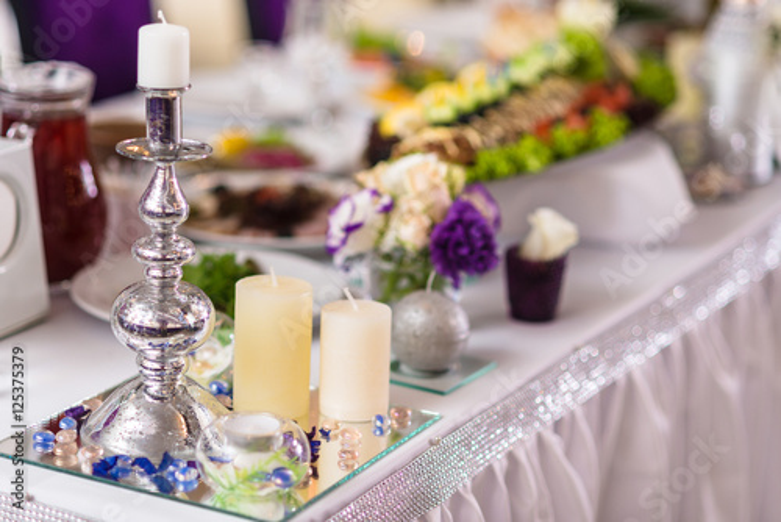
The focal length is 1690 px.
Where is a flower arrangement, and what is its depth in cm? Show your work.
Location: (414, 225)
Opposite edges: (328, 228), (499, 224)
Size in the image = sqrt((499 - 328)^2 + (228 - 224)^2) = 171 px
Real size: about 16.9 cm
Distance = focal length * real size / size in the image = 1690 * 16.9 / 171 = 167.0 cm
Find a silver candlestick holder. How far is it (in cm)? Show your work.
Location: (160, 310)
Opposite edges: (153, 457), (169, 91)
Size in the image = sqrt((169 - 153)^2 + (457 - 91)^2) = 366 px
Real size: about 30.6 cm
Distance = focal length * real size / size in the image = 1690 * 30.6 / 366 = 141.3 cm
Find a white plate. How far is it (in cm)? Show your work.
Location: (130, 271)
Opposite edges: (71, 286), (336, 274)
Size in the image = sqrt((336 - 71)^2 + (286 - 274)^2) = 265 px
Real size: about 28.1 cm
Distance = focal length * real size / size in the image = 1690 * 28.1 / 265 = 179.2 cm
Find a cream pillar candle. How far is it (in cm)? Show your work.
Location: (272, 346)
Opposite edges: (271, 275), (272, 411)
Size in the image = sqrt((272 - 271)^2 + (411 - 275)^2) = 136 px
Real size: about 11.9 cm
Distance = focal length * real size / size in the image = 1690 * 11.9 / 136 = 147.9 cm
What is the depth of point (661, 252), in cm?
208.2
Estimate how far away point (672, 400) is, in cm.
197.9
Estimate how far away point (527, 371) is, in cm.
165.8
